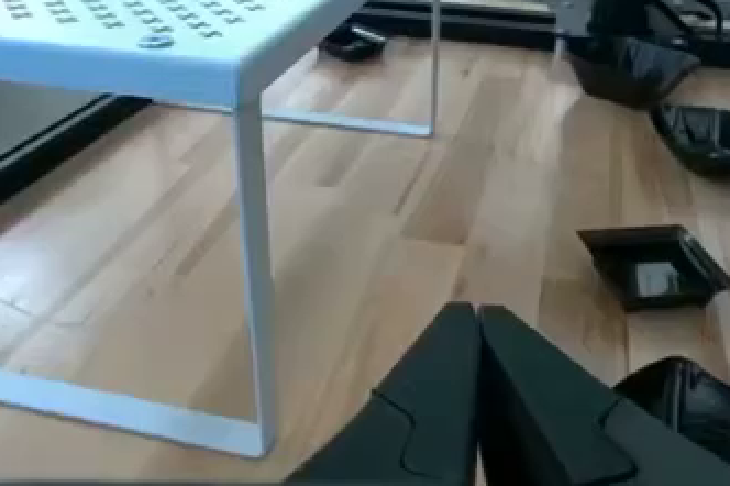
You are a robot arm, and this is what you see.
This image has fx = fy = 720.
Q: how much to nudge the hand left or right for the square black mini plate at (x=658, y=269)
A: right by 11.1 centimetres
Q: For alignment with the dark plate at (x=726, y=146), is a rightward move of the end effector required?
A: yes
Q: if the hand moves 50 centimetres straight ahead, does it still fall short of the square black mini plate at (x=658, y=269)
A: no
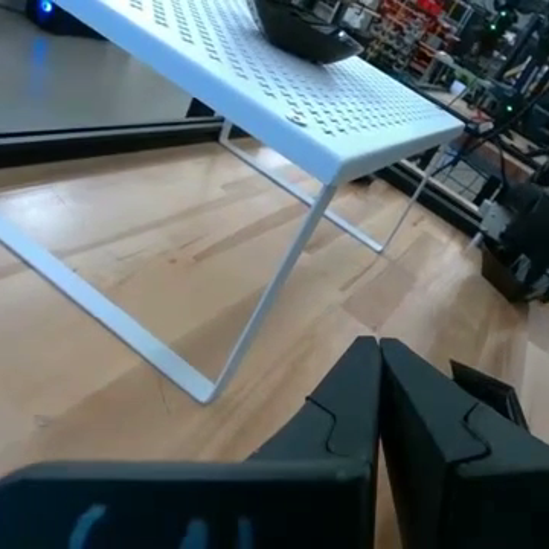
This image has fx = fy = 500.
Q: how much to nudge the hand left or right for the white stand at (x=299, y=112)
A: left by 2.8 centimetres
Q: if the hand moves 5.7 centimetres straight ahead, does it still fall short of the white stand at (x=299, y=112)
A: yes
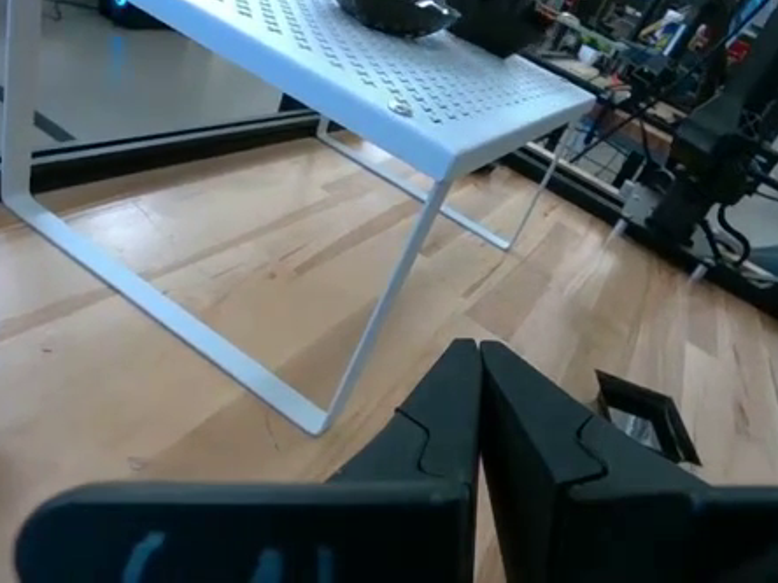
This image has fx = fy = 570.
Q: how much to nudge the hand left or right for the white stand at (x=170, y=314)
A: left by 14.5 centimetres
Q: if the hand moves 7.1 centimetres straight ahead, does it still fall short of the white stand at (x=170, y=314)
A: yes
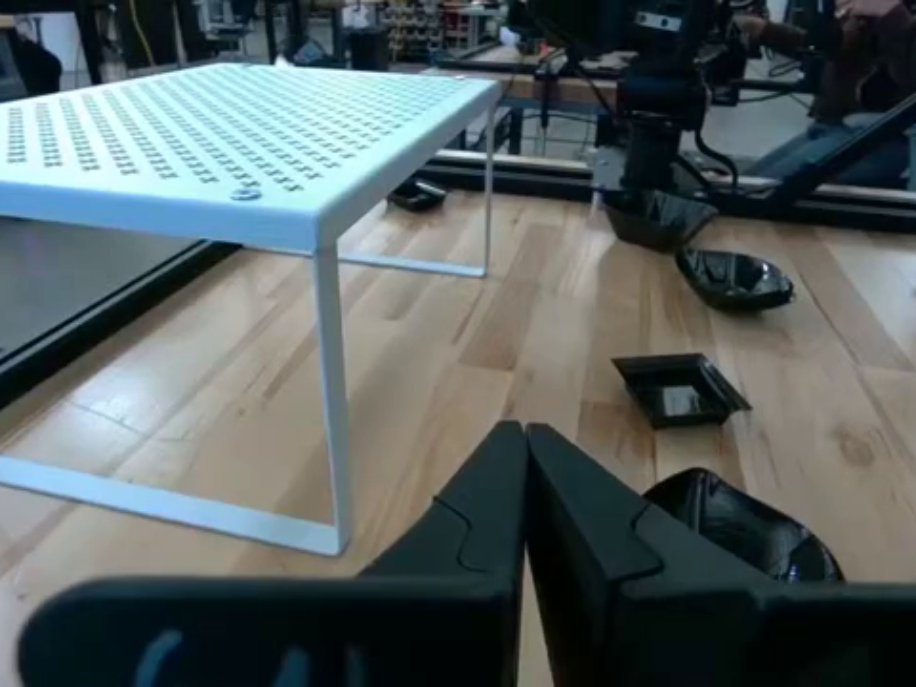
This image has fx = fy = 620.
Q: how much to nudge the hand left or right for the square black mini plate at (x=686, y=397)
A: right by 11.2 centimetres
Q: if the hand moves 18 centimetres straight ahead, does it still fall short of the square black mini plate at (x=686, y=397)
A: yes
